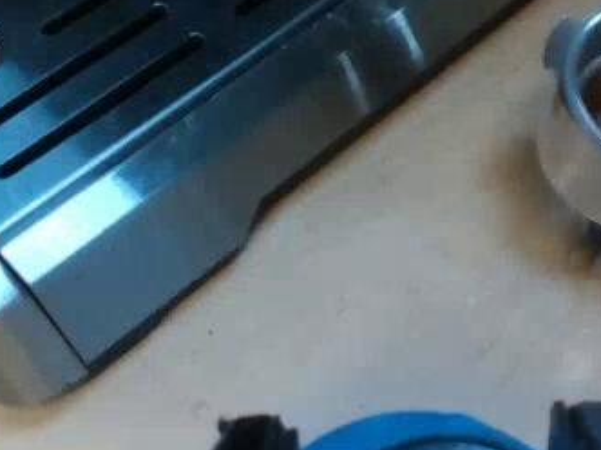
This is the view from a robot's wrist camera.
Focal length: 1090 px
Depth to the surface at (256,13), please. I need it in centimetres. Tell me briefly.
I'd estimate 30.7 centimetres.
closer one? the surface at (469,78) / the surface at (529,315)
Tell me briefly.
Going with the surface at (529,315).
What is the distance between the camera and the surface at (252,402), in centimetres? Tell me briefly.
Estimated at 30.6 centimetres.
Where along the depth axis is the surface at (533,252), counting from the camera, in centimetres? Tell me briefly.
Depth: 32.5 centimetres.
